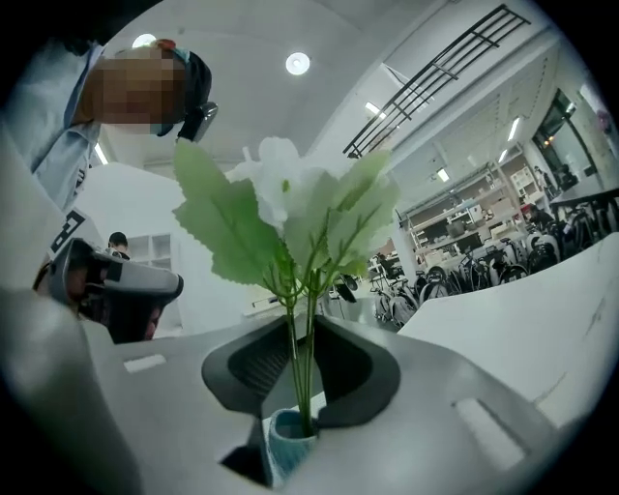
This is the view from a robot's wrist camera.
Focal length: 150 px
Prompt: Now find how far the spot at (234, 122) is from the spot at (278, 305). Report lengths in m. Leave out the unit.
Response: 5.11

Prompt: Farther one, the spot at (427, 318) or the spot at (234, 122)?
Response: spot at (234, 122)

Prompt: depth of the spot at (237, 150)
Report lengths in m. Leave out the unit.
Response: 4.40

